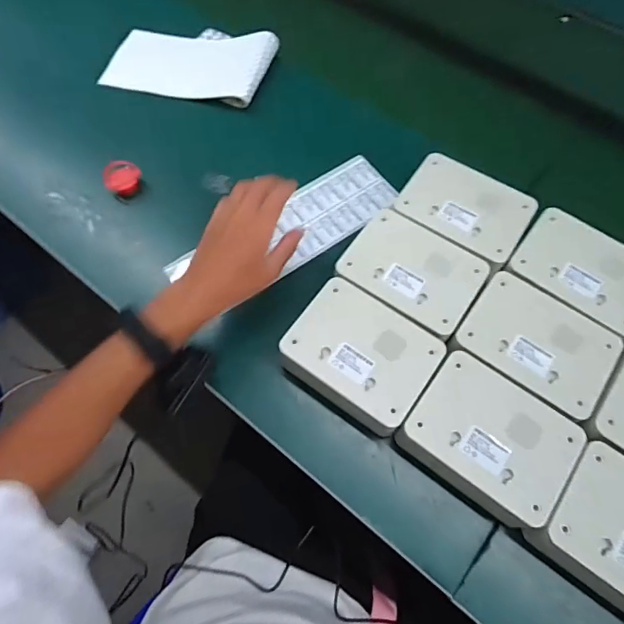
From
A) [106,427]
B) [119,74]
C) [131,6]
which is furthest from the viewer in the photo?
[131,6]

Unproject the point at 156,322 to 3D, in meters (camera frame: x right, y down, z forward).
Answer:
(-0.138, 0.009, 0.390)

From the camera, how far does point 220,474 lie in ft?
2.037

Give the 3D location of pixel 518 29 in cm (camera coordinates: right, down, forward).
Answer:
(35.3, -48.3, 75.4)

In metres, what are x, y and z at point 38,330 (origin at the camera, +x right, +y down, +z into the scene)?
(-0.783, 0.052, 1.262)

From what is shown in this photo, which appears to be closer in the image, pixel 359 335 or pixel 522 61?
pixel 359 335

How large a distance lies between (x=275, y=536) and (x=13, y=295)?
1035 mm

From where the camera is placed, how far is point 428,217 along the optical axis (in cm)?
49.6

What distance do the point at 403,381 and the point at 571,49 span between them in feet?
2.055

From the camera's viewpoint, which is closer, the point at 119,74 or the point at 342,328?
the point at 342,328

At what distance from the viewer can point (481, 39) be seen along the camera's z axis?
2.639 ft

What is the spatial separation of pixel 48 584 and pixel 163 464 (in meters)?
0.916

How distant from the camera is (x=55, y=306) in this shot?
1.263 metres

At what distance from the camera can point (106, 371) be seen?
0.389 m

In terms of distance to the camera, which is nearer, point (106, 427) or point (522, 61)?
point (106, 427)

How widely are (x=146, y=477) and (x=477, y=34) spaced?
1.208 meters

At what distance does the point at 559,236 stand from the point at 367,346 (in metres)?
0.250

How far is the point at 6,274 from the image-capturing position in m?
1.156

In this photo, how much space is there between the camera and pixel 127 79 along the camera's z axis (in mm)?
650

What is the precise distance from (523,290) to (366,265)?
0.536 ft

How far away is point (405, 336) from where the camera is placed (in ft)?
1.434

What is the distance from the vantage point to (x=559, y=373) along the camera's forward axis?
42.2 centimetres

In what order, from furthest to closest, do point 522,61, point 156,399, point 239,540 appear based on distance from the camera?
point 156,399 → point 522,61 → point 239,540
